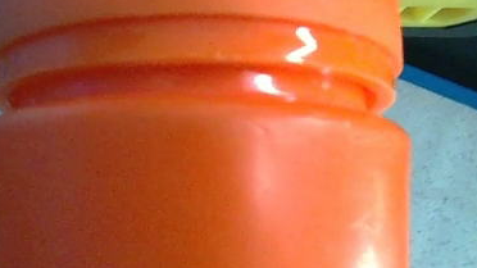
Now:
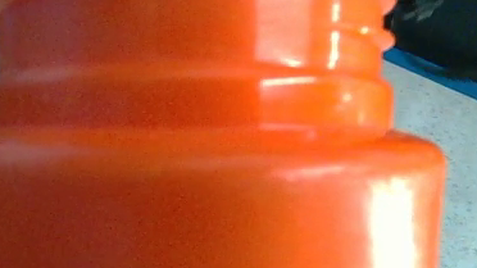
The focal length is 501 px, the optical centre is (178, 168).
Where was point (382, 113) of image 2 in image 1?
moved
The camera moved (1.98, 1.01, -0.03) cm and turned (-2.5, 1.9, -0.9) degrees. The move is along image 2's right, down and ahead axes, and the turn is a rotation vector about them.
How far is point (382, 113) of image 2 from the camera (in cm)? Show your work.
In image 1: it moved, so can't triangulate
Depth ≈ 5.3 cm
